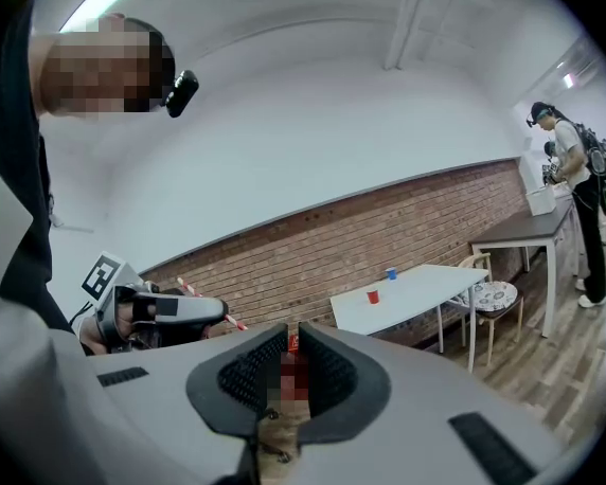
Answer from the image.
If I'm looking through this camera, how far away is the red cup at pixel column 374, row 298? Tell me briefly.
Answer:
About 82.1cm from the camera.
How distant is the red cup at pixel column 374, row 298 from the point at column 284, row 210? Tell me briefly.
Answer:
Around 81.4cm.
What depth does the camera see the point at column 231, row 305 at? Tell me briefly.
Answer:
The depth is 126.2cm.
